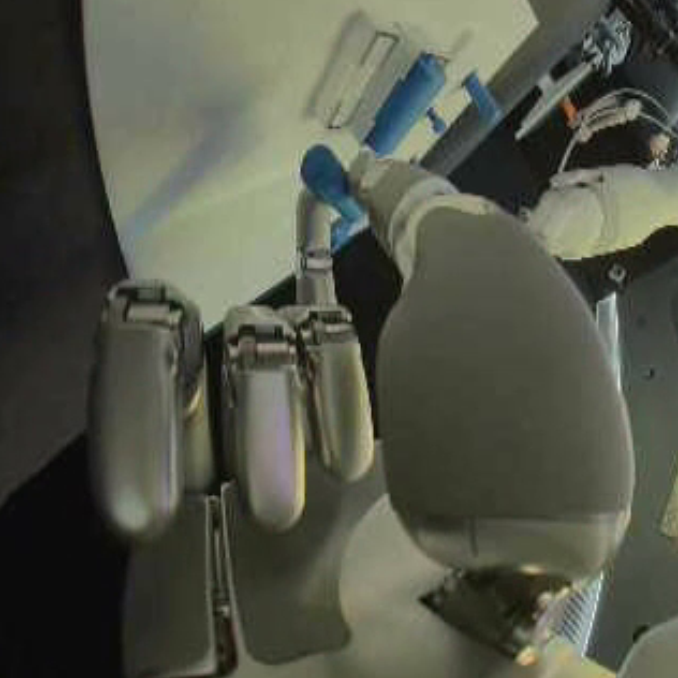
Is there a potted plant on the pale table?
No
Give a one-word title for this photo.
Grasping
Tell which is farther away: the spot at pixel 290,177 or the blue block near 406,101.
spot at pixel 290,177
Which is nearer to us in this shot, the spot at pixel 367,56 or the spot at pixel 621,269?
spot at pixel 367,56
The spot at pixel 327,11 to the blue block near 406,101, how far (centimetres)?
6.9
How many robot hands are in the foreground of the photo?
One
